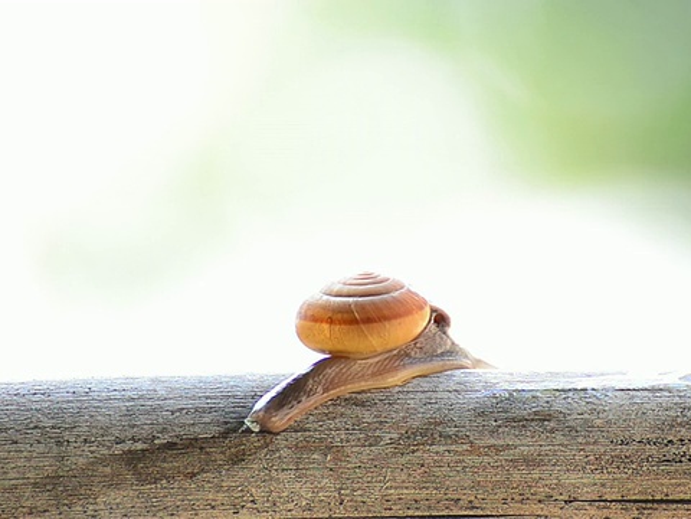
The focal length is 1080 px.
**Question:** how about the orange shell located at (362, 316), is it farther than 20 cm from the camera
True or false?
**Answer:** false

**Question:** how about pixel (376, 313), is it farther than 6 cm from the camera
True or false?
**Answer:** true

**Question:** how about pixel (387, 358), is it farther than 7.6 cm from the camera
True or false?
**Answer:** true

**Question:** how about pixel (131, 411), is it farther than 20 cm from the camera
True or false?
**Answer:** false

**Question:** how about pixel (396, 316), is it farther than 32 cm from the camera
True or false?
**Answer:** false

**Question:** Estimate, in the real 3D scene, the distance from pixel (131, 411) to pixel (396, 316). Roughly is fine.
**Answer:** 3 cm

